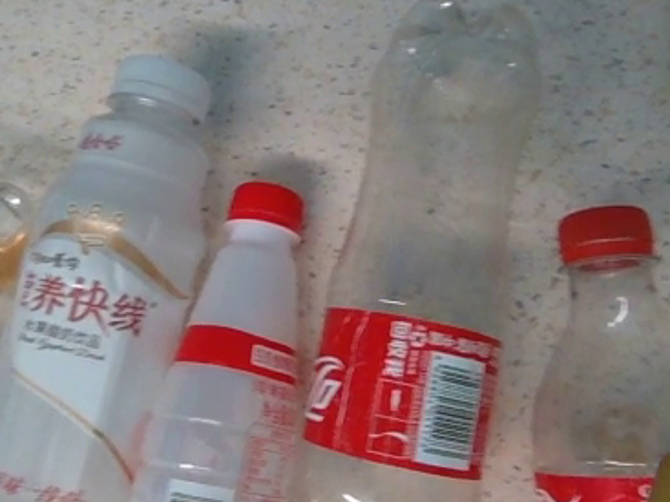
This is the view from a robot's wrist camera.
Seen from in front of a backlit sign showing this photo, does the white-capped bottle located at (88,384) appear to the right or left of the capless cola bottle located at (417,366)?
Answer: left
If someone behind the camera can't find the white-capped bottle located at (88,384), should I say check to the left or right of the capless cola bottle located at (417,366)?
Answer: left
